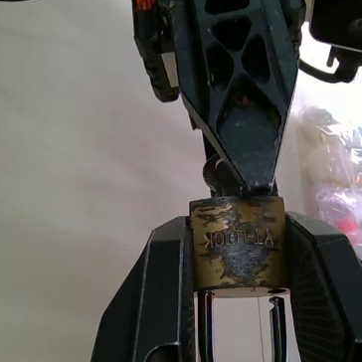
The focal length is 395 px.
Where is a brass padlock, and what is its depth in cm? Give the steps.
Position in the image: (239, 243)
Edge pixels: (237, 197), (237, 287)
Size in pixels = 287 - 197 = 90 px
Actual size ≈ 2.2 cm
Distance = focal length · actual size / size in pixels = 395 · 2.2 / 90 = 9.7 cm
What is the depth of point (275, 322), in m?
0.098
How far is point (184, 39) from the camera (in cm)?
9.9
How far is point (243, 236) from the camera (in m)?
0.093
